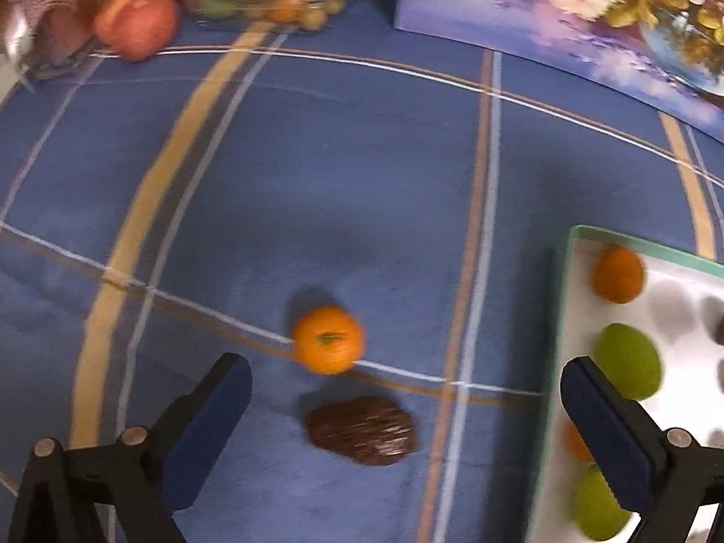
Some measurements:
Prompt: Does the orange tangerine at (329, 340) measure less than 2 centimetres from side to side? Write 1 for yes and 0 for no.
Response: 0

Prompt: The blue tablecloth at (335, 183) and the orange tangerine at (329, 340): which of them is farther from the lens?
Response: blue tablecloth

